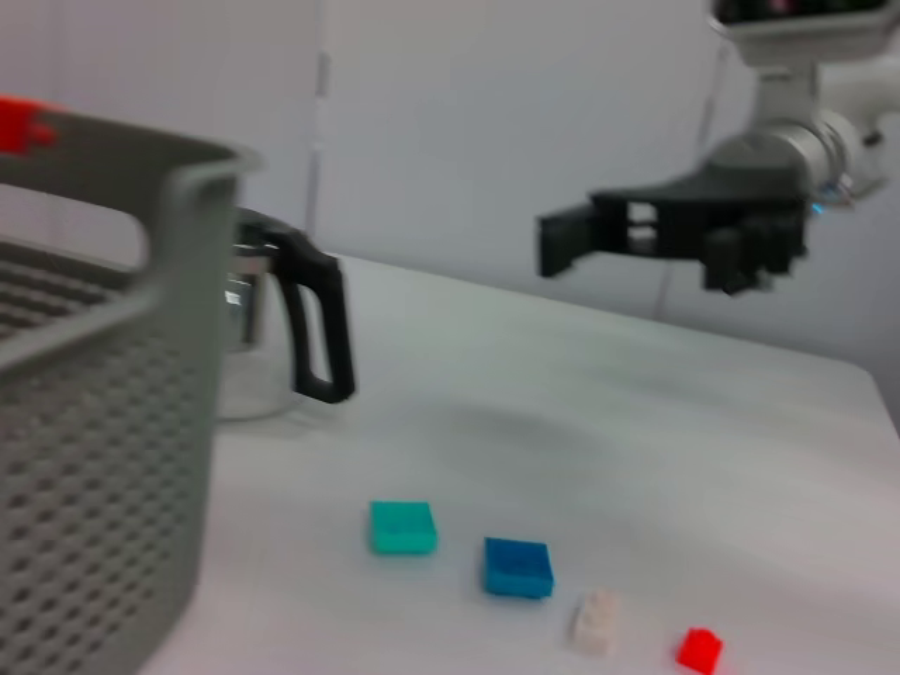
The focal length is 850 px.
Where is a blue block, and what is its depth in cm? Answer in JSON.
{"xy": [516, 566], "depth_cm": 41.1}
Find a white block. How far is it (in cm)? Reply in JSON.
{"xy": [598, 615], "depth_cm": 38.5}
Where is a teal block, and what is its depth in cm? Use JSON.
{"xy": [404, 530], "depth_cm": 42.7}
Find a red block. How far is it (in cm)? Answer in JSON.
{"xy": [698, 654], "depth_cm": 37.5}
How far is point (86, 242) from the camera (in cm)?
62.2
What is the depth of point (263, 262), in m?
0.516
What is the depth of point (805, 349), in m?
0.848
